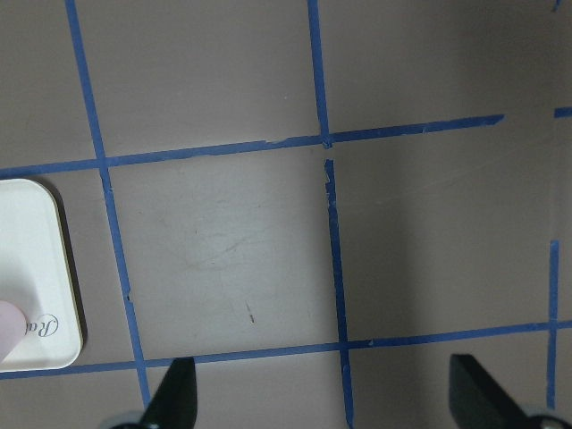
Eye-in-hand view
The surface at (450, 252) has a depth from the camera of 46.0 centimetres.
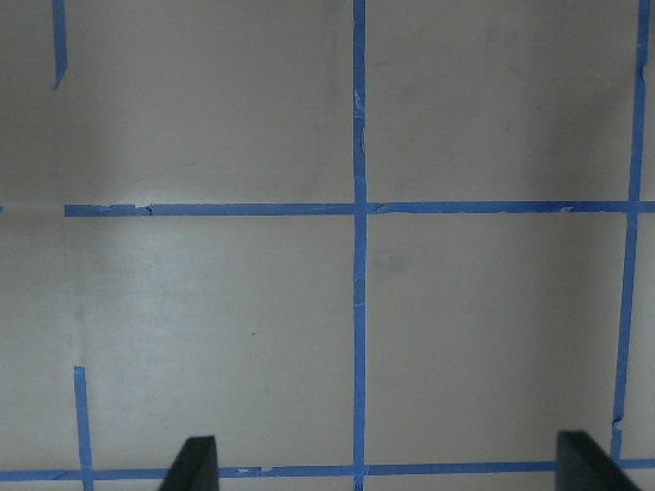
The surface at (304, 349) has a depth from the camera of 49.2 centimetres.
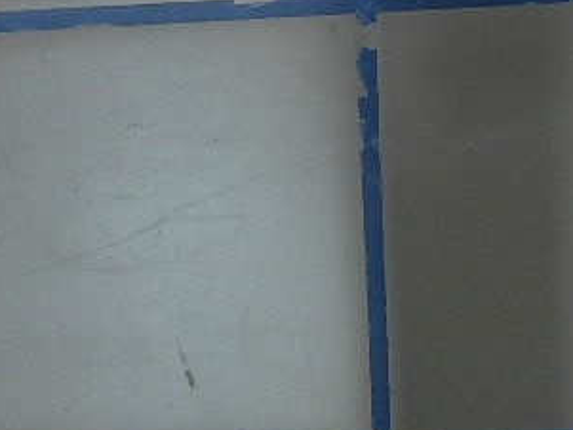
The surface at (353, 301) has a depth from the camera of 46.9 centimetres.
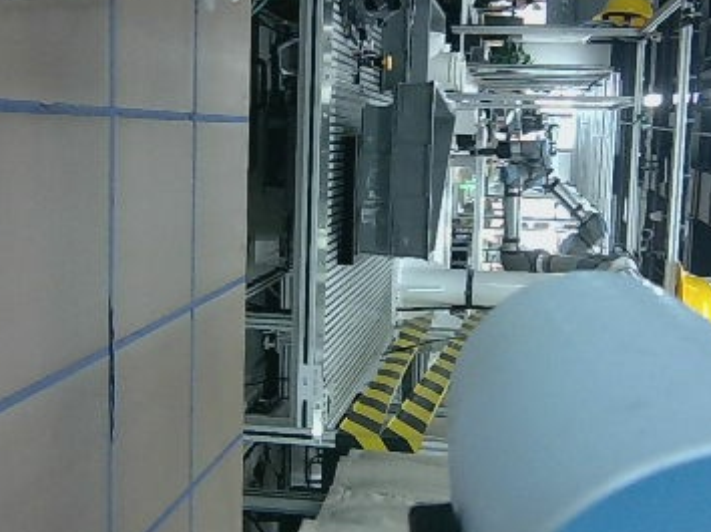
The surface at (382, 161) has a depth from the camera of 212.1 centimetres.
